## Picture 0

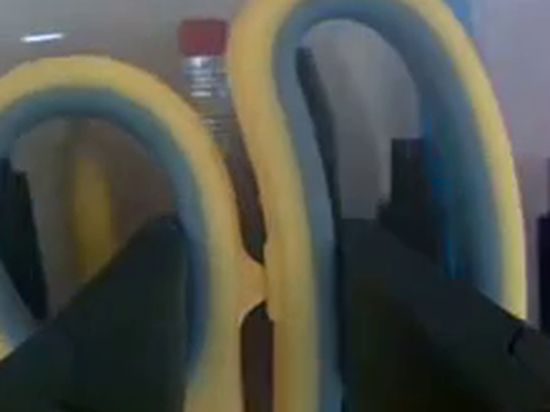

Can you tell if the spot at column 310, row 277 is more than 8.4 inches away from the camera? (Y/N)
N
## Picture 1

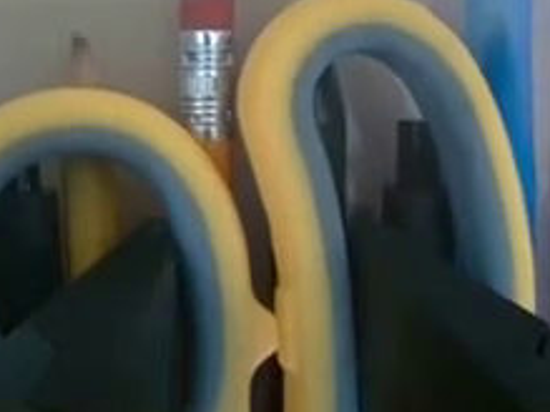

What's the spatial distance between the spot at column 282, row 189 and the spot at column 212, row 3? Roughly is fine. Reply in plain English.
I get 1 inch.
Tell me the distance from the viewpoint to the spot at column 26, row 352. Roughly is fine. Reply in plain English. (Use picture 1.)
I'd say 3 inches.
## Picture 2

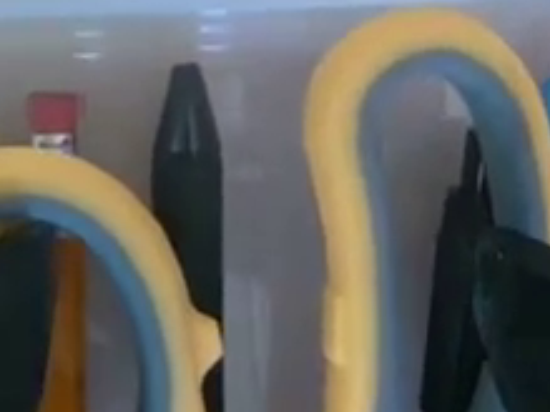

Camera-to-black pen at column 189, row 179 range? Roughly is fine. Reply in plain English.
About 4 inches.
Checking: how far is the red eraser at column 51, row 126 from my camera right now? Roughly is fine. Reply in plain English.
It's 4 inches away.
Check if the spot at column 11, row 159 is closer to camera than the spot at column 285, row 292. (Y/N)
Y
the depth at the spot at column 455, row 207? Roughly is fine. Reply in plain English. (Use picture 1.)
It's roughly 4 inches from the lens.
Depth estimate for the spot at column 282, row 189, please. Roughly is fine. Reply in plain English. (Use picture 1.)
I'd estimate 4 inches.
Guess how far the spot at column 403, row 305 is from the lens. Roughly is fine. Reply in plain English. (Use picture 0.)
Looks like 3 inches.
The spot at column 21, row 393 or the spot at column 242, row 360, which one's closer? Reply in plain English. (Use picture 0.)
The spot at column 21, row 393 is closest.
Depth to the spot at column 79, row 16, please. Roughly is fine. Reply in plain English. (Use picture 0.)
About 4 inches.
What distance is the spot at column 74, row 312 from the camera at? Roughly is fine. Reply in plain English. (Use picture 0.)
I'd estimate 3 inches.
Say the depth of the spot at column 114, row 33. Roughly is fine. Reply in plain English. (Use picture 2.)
The depth is 4 inches.
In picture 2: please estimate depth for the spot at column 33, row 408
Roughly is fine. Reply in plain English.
4 inches, roughly.
